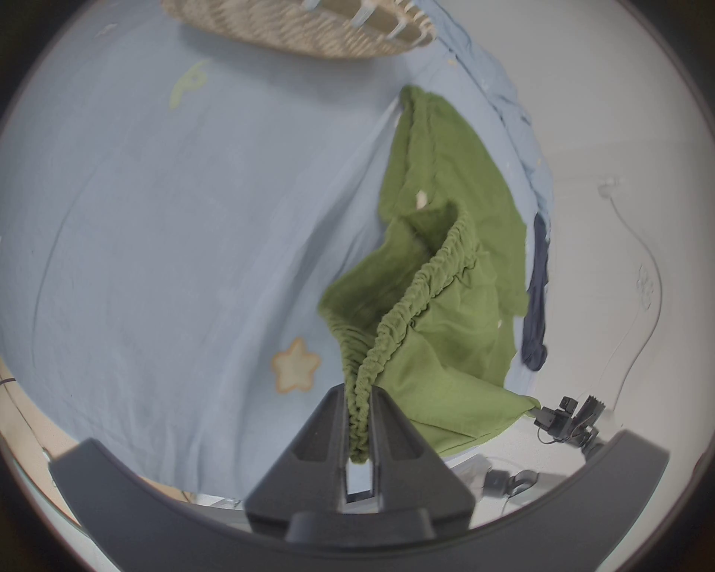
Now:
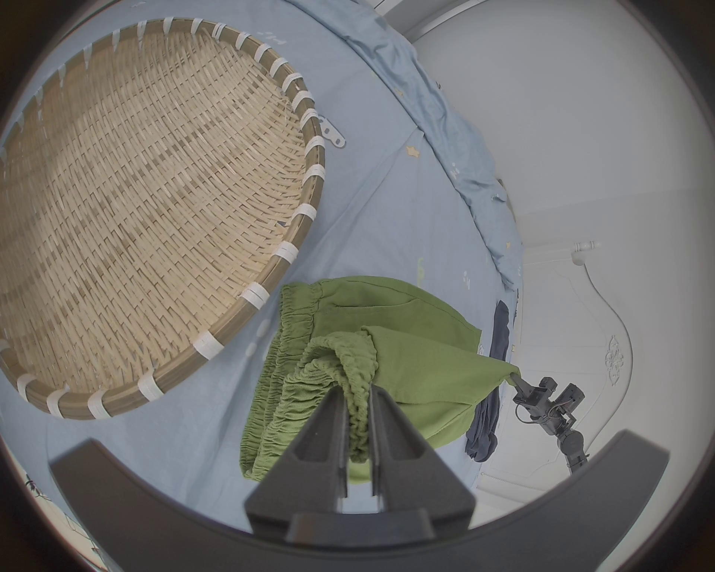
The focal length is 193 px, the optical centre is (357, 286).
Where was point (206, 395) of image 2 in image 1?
[353, 128]
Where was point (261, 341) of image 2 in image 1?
[392, 110]
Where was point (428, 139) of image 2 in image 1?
[459, 58]
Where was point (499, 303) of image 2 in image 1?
[537, 215]
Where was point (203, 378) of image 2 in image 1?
[351, 115]
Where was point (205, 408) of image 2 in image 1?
[350, 137]
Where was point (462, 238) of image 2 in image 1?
[499, 137]
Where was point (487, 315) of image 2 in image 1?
[528, 217]
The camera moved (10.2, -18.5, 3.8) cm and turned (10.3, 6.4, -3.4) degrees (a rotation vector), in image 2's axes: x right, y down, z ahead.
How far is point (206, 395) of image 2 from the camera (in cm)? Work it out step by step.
Match in image 1: (353, 128)
Lens distortion: too large to triangulate
Depth by eye ~ 11.0 cm
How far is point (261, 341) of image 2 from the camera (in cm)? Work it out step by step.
Match in image 1: (392, 110)
Lens distortion: too large to triangulate
Depth by eye ~ 14.0 cm
